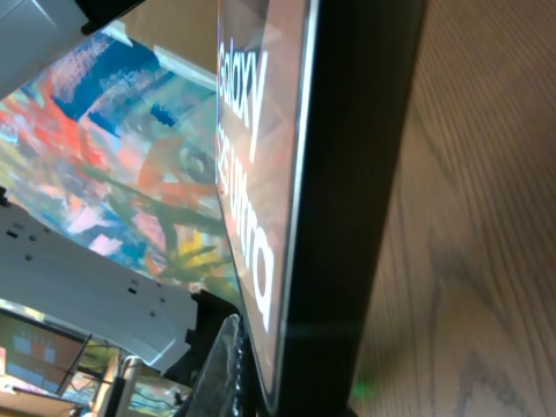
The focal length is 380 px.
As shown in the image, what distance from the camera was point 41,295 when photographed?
0.27 meters

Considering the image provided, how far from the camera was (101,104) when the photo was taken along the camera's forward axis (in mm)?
847

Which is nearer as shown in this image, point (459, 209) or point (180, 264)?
point (459, 209)

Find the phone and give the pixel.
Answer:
(344, 174)

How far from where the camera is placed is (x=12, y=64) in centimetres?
18.8

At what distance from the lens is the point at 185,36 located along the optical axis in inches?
29.08

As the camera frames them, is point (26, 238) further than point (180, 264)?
No

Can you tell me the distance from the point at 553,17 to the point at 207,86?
2.023 feet

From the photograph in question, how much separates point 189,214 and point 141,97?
0.39 metres

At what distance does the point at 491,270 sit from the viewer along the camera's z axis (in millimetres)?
293

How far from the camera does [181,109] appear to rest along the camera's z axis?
2.777 ft

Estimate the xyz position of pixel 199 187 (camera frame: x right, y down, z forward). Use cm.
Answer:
(-21.6, -5.9, 102.0)

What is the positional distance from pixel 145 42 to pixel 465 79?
24.18 inches

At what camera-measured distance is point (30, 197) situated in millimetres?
1093

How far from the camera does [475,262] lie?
0.31m

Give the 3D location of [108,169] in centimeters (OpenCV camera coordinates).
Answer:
(-46.5, -10.6, 99.2)

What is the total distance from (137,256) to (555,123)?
1221mm

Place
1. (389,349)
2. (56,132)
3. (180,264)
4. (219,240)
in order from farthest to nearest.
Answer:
(180,264), (219,240), (56,132), (389,349)
